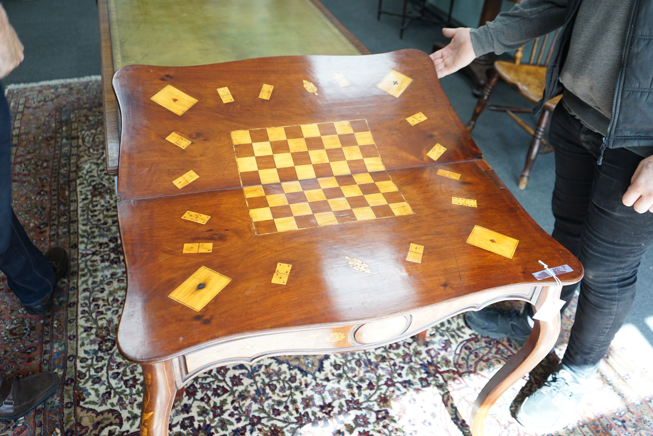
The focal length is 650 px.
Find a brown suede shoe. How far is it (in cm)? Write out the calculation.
Location: (59, 272)
Edges: (38, 314), (63, 248)
Apparent span = sqrt((63 - 38)^2 + (314 - 248)^2) = 71 px
Physical span: about 20.8 cm
Depth = focal length * physical span / apparent span = 650 * 20.8 / 71 = 190.4 cm
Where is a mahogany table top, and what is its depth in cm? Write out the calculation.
Location: (299, 190)
Edges: (119, 203), (514, 200)
Apparent span = sqrt((514 - 119)^2 + (203 - 200)^2) = 395 px
Physical span: about 79.9 cm
Depth = focal length * physical span / apparent span = 650 * 79.9 / 395 = 131.5 cm
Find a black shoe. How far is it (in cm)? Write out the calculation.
Location: (500, 323)
Edges: (465, 317), (532, 329)
Apparent span = sqrt((532 - 465)^2 + (329 - 317)^2) = 68 px
Physical span: about 19.5 cm
Depth = focal length * physical span / apparent span = 650 * 19.5 / 68 = 186.4 cm
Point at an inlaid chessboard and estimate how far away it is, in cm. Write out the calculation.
Location: (313, 176)
Edges: (238, 168), (397, 188)
Apparent span = sqrt((397 - 238)^2 + (188 - 168)^2) = 160 px
Physical span: about 34.2 cm
Depth = focal length * physical span / apparent span = 650 * 34.2 / 160 = 138.9 cm
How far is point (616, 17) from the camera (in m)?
1.236
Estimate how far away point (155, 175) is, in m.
1.307
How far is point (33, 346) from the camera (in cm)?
172.6
